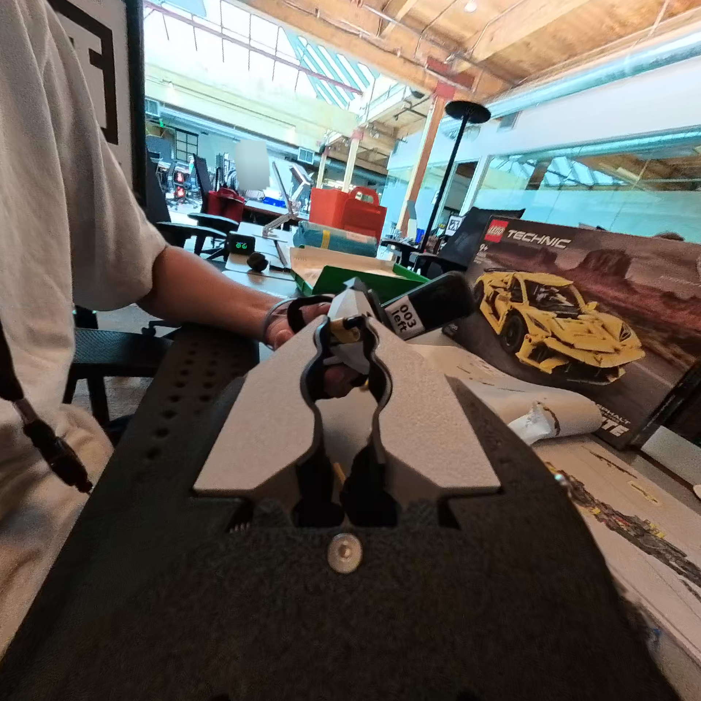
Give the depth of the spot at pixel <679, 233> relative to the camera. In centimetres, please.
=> Roughly 314.3 centimetres from the viewpoint.
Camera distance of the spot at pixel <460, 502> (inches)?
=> 2.4 inches, roughly.
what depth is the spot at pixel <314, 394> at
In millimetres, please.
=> Somewhere near 105 millimetres.
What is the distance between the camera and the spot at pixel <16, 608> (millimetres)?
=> 139 millimetres, roughly.
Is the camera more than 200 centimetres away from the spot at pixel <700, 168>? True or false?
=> True
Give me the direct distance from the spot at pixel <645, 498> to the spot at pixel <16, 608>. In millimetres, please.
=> About 506 millimetres, straight-line.
